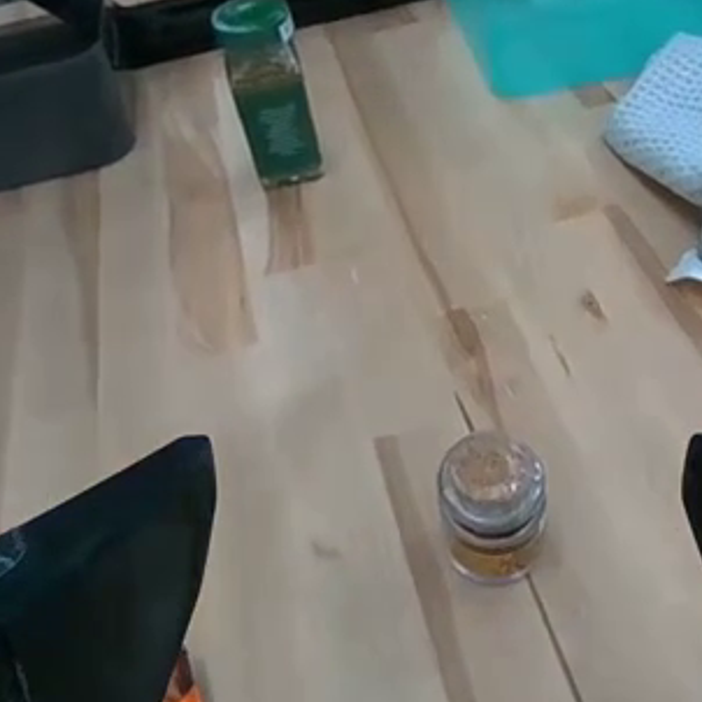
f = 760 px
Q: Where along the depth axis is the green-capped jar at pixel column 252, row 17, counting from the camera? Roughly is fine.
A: 16 inches from the camera.
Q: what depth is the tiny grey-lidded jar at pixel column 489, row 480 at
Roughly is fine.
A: 11 inches or so.
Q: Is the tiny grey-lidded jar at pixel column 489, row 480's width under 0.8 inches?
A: No.
